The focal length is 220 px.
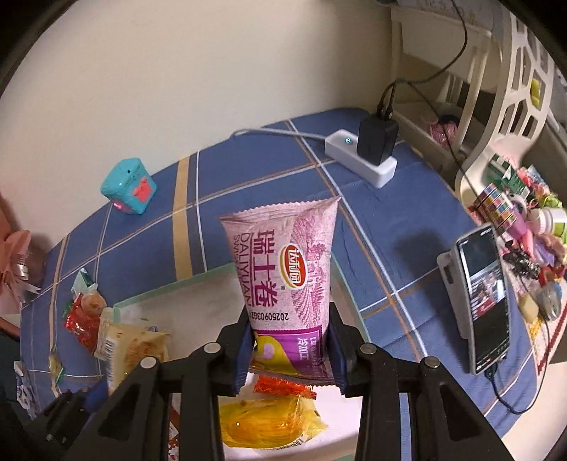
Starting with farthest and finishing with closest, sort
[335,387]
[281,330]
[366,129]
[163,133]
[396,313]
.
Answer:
[163,133] > [366,129] > [396,313] > [335,387] > [281,330]

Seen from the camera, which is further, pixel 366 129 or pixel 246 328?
pixel 366 129

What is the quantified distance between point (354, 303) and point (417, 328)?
86 millimetres

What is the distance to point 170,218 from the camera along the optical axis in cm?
31.0

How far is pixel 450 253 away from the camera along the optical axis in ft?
0.690

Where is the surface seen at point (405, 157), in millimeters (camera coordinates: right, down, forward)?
(207, -161, 317)

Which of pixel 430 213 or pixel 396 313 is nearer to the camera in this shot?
pixel 396 313

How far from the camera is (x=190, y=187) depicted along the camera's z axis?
13.29 inches

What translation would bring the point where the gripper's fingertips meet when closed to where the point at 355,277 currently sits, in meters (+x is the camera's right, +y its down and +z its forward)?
(0.076, -0.006, 0.104)

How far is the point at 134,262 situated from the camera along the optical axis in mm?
283

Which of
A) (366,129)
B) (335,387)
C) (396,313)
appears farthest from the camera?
(366,129)

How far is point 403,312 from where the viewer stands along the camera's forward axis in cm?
20.6

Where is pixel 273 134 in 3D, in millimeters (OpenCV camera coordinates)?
(-27, -221, 380)

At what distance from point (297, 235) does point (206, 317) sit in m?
0.190

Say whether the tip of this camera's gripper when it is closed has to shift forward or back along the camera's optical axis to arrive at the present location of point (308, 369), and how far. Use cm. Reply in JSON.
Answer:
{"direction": "back", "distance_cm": 3.9}

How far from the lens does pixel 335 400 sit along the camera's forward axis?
0.570 feet

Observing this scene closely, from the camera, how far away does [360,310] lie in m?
0.215

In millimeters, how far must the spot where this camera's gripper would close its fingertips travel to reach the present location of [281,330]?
39

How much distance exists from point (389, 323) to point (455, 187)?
0.265 metres

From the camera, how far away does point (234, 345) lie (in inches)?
3.14

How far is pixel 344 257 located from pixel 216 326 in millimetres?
166

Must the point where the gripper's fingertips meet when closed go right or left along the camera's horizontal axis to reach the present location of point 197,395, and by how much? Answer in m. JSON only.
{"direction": "left", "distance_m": 0.029}

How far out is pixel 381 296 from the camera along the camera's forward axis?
219 millimetres

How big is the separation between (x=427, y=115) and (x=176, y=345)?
69.7 centimetres

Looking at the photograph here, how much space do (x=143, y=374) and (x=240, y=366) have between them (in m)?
0.038

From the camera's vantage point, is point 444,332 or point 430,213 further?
point 430,213

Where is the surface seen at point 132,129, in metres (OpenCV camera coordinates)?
(-0.299, -0.232, 0.293)
